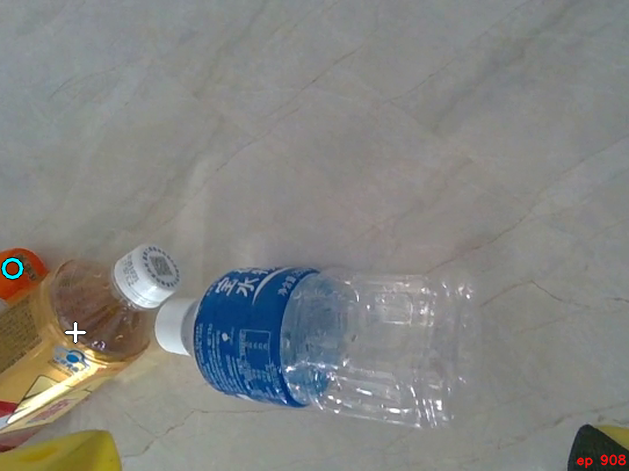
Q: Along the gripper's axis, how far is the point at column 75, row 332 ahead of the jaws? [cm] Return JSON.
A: {"result_cm": 11.8}
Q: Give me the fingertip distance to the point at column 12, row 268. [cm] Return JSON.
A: {"result_cm": 27.2}
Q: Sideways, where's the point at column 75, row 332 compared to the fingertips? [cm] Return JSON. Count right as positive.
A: {"right_cm": -12.9}
